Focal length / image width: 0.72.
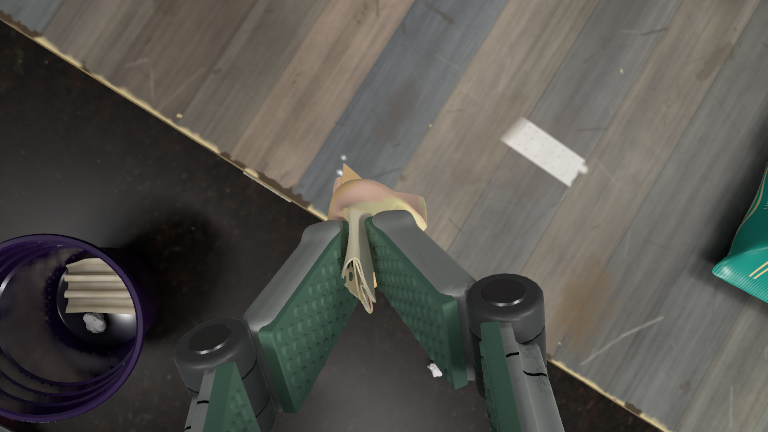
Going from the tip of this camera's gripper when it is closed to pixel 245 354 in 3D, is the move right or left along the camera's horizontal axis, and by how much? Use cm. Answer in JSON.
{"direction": "left", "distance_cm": 2.3}

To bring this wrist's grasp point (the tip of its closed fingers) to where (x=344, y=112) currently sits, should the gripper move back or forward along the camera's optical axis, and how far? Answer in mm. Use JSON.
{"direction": "forward", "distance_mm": 155}

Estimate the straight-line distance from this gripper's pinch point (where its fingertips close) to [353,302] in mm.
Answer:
11

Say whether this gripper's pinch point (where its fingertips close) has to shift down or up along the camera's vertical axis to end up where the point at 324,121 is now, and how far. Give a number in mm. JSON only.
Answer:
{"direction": "up", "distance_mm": 67}

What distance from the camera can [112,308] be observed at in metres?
0.965

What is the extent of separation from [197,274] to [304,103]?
0.769 metres

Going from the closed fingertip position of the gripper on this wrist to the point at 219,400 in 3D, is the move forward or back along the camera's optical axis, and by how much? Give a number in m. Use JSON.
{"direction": "back", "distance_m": 0.056}

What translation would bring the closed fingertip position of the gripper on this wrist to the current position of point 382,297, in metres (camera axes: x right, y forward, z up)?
(0.003, 0.897, -0.140)

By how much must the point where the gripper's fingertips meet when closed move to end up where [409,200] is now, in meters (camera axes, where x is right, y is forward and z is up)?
(0.016, 0.072, 0.021)

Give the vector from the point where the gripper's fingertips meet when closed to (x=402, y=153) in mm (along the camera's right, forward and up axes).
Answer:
(16, 161, 50)

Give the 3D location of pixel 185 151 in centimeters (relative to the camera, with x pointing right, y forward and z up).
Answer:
(-35.4, 99.3, 11.5)

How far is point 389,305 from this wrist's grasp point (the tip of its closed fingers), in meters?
0.913

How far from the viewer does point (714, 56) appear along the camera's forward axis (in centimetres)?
34.9

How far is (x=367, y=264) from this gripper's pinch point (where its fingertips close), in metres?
0.002

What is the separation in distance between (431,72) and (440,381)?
86.0 centimetres

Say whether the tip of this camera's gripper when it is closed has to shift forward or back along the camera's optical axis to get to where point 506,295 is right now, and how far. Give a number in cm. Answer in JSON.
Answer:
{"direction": "back", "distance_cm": 4.4}

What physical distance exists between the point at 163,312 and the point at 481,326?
0.987 m

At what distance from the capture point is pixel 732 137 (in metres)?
0.352

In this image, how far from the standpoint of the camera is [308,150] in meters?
0.310

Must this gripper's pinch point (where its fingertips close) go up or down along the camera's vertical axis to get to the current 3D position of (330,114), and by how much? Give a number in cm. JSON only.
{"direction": "up", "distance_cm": 7.1}
